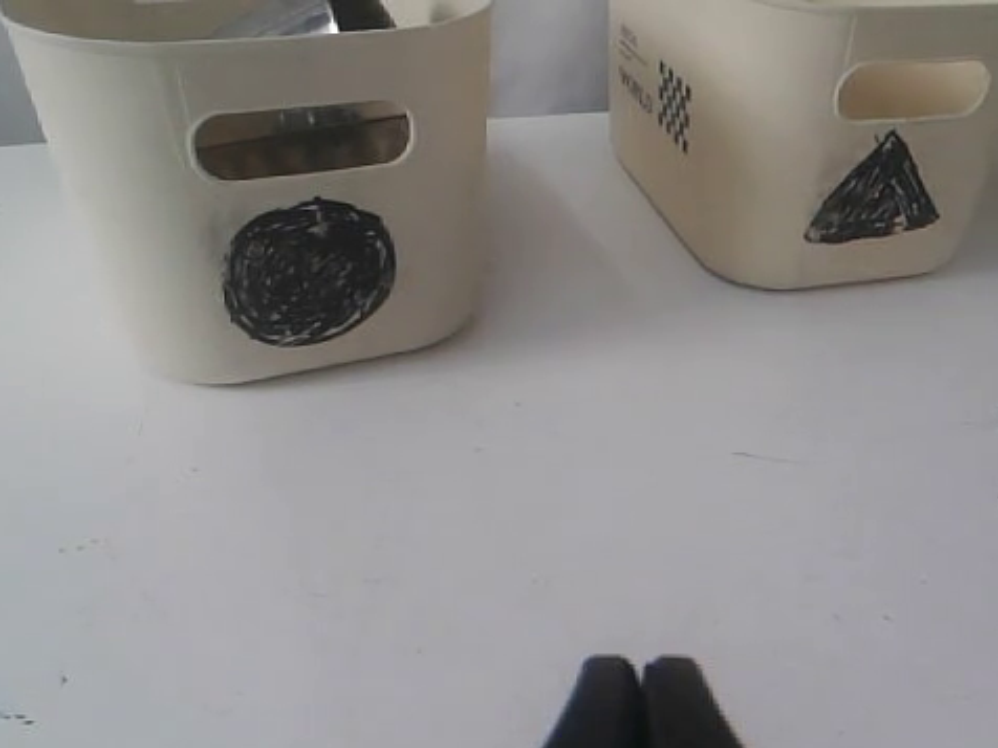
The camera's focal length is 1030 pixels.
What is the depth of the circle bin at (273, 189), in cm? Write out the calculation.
True size ≈ 15.0 cm
Opposite edges: (68, 191), (481, 191)
Apparent size = 481 - 68 = 413 px
Depth = focal length · true size / apparent size = 1030 · 15.0 / 413 = 37.4 cm
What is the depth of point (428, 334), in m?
0.458
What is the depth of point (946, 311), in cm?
52.8
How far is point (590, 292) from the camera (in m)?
0.523
